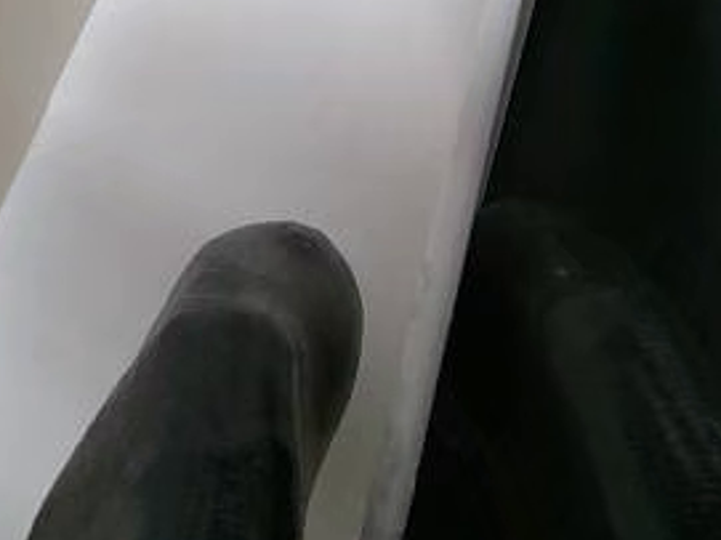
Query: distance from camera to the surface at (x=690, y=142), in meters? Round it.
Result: 0.12 m
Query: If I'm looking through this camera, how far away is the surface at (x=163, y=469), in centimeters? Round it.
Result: 6 cm
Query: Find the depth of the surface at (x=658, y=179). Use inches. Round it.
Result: 5 in
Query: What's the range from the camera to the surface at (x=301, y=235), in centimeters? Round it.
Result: 8 cm
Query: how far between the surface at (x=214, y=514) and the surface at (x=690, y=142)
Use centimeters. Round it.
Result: 8 cm
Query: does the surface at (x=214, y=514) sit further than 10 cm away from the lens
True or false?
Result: false
